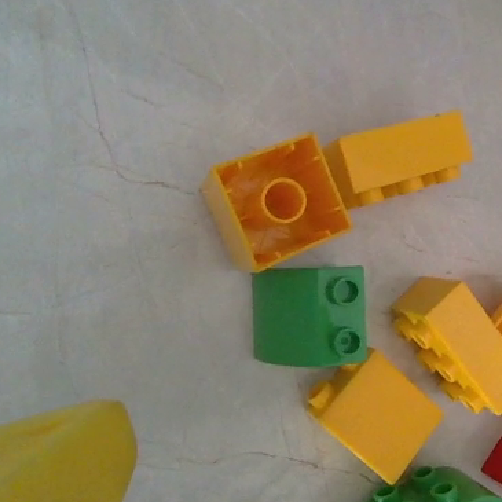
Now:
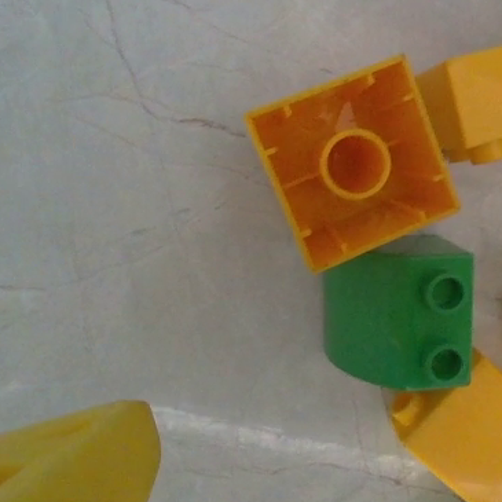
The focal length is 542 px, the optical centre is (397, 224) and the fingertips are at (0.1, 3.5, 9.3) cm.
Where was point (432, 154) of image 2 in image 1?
[332, 193]
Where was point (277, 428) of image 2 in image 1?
[216, 423]
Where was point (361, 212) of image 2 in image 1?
[285, 236]
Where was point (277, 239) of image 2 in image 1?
[217, 270]
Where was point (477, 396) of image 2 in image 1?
[373, 377]
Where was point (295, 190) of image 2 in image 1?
[244, 217]
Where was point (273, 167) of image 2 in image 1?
[230, 201]
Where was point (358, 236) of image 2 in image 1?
[286, 247]
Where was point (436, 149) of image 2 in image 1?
[335, 189]
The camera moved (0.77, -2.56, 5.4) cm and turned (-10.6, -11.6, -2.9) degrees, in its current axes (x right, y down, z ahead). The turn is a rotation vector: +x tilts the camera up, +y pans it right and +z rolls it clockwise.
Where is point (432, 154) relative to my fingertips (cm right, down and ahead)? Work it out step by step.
Match in image 1: (332, 193)
Lens distortion: small
Corrected for the turn = (332, 193) rotated by (10.6, 11.6, 2.9) degrees = (446, 90)
Shift in y = 90 - 154 = -64 px
Pixels from centre = 90 - 224 = -134 px
Depth = (focal length * move down - pixels from centre * move ahead) / shift = (542 * (-2.56) - (-134) * 5.4) / (-64) = (-1387.52 - (-723.6)) / (-64) = -663.92 / (-64) = 10.4 cm
Right of the camera = (x - centre x) * depth / focal length = (432 - 397) * 10.4 / 542 = 0.7 cm
Down from the camera = (y - centre y) * depth / focal length = (154 - 224) * 10.4 / 542 = -1.3 cm
Offset = (right, down, depth) - fingertips = (0.7, -1.3, 10.4) - (0.1, 3.5, 9.3) = (0.6, -4.8, 1.1) cm
If I closed now, would that point be between the fingertips? no
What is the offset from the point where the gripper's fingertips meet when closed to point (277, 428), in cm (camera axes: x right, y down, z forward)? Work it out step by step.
Match in image 1: (216, 423)
Lens distortion: small
Corrected for the turn = (216, 423) rotated by (10.6, 11.6, 2.9) degrees = (331, 303)
Shift in y = 303 - 428 = -125 px
Pixels from centre = 303 - 224 = 79 px
Depth = (focal length * move down - pixels from centre * move ahead) / shift = (542 * (-2.56) - 79 * 5.4) / (-125) = (-1387.52 - 426.6) / (-125) = -1814.12 / (-125) = 14.5 cm
Right of the camera = (x - centre x) * depth / focal length = (277 - 397) * 14.5 / 542 = -3.2 cm
Down from the camera = (y - centre y) * depth / focal length = (428 - 224) * 14.5 / 542 = 5.5 cm
Offset = (right, down, depth) - fingertips = (-3.2, 5.5, 14.5) - (0.1, 3.5, 9.3) = (-3.3, 2.0, 5.2) cm
If I closed now, would that point be between the fingertips? no
